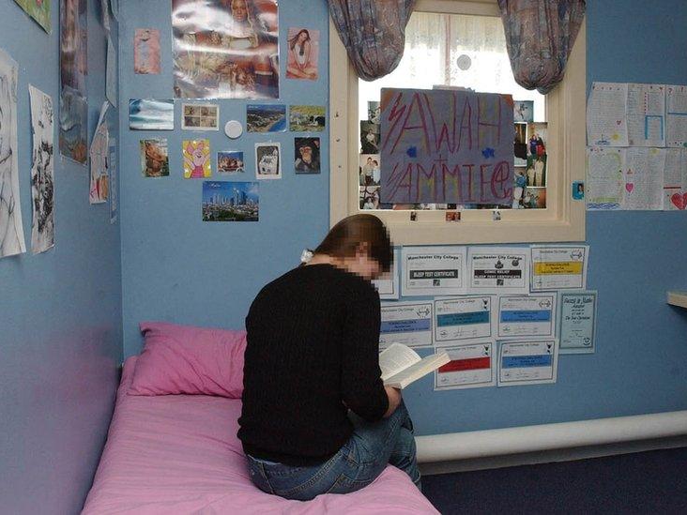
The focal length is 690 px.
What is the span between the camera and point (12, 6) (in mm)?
1238

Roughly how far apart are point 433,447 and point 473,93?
1509 mm

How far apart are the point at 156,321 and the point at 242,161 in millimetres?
721

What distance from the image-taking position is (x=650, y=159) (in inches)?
125

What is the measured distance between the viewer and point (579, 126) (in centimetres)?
306

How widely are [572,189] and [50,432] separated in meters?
2.39

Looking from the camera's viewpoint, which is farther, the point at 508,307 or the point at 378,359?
the point at 508,307

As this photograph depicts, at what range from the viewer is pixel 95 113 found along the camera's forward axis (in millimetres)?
2101

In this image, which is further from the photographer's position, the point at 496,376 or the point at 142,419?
the point at 496,376

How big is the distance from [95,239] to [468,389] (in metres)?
1.74

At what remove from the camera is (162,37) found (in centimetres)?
269

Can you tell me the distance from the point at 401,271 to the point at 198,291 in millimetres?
846

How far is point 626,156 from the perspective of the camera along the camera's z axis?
10.3ft

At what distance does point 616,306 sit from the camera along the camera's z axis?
3.19 meters

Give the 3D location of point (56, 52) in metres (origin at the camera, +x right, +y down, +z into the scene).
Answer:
(-0.65, -0.46, 1.57)

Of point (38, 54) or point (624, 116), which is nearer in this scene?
point (38, 54)

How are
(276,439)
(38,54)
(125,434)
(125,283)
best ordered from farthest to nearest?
(125,283) → (125,434) → (276,439) → (38,54)

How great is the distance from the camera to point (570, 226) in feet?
10.1

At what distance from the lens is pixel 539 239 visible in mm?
3046

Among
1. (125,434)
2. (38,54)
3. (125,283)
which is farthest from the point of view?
(125,283)

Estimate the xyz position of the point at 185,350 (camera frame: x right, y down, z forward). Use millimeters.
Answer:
(-581, 341, 2560)

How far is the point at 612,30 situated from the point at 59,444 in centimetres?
280

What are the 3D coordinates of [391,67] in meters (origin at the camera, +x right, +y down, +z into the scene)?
(0.19, -0.77, 2.79)
